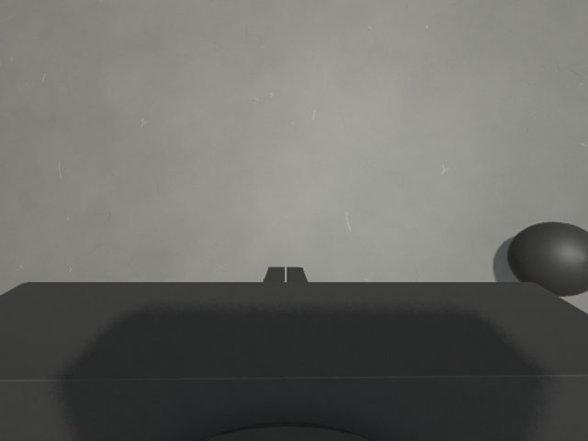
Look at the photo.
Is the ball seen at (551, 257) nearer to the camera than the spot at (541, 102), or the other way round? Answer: ball seen at (551, 257)
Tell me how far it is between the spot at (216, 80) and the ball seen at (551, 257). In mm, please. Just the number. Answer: 246
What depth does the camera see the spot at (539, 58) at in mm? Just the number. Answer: 203
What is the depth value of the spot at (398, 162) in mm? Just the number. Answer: 203
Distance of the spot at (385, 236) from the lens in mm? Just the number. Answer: 197
